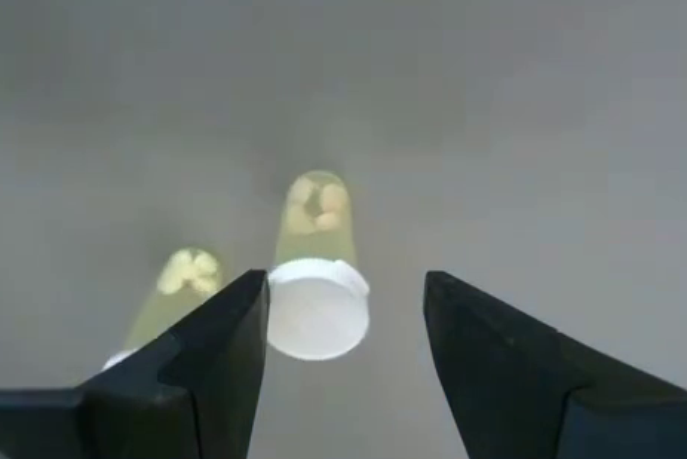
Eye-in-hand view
1. If the yellow-green medicine bottle at pixel x=318, y=327 stays put, which way does the yellowish bottle at pixel x=189, y=284 go to reach it, right or left?
right
2. Does the yellowish bottle at pixel x=189, y=284 have to move farther from or closer to the camera to get to the yellow-green medicine bottle at pixel x=318, y=327?
closer
3. Please say whether the yellow-green medicine bottle at pixel x=318, y=327 is too wide for gripper fingers that open to 1.2 inches. (yes/no)
no
